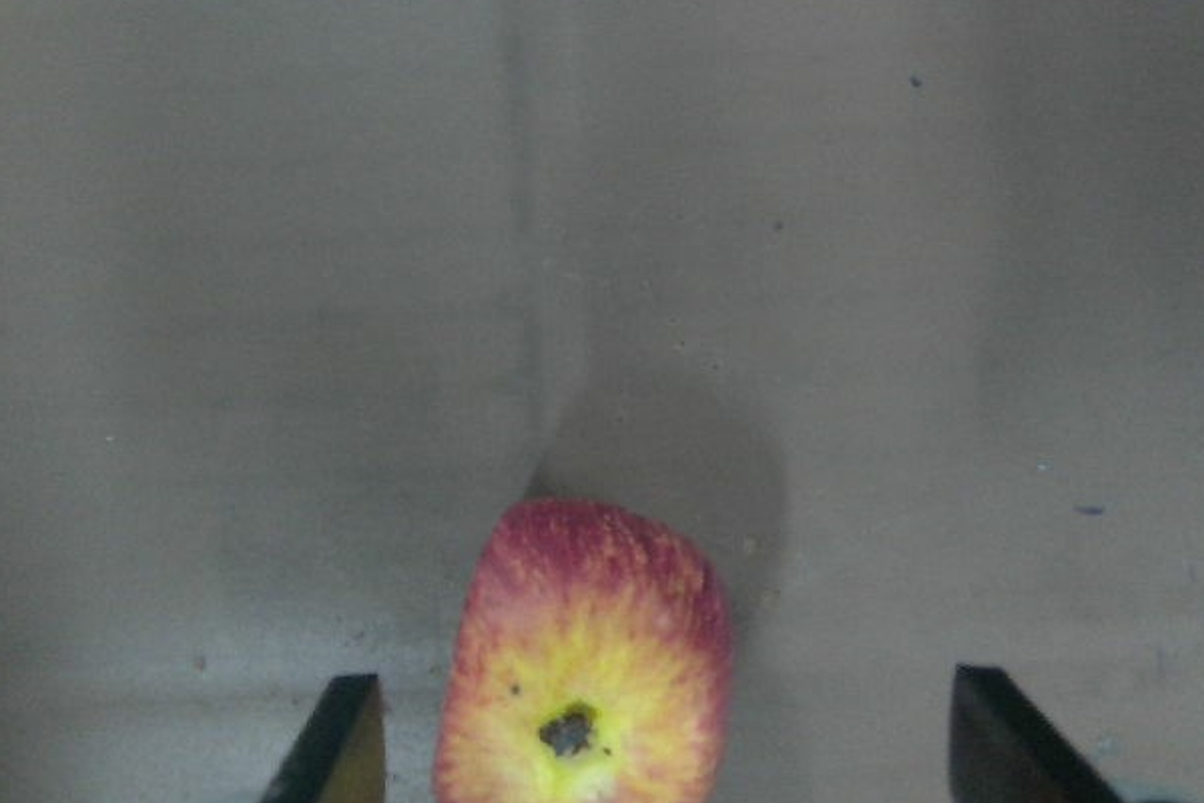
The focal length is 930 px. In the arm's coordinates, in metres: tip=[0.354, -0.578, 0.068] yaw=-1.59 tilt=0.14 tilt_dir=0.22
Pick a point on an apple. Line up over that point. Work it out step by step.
Apple: pixel (590, 677)
Spot straight below the gripper: (661, 689)
Gap right in the image: about -0.012 m
Gap up in the image: about 0.003 m
Image right, in the arm's axes = (cos(yaw), sin(yaw)) = (cos(-1.59), sin(-1.59)) = (-0.019, -1.000)
Image up, in the arm's axes = (-sin(yaw), cos(yaw)) = (1.000, -0.019)
Move = gap right * image right + gap up * image up = -0.012 * (-0.019, -1.000) + 0.003 * (1.000, -0.019) = (0.003, 0.012) m
New position = tip + move = (0.354, -0.578) + (0.003, 0.012) = (0.357, -0.566) m
Length of the move = sqrt(0.003^2 + 0.012^2) = 0.012 m
Lined up before the move (within 0.02 m)? 0.012 < 0.02, so yes
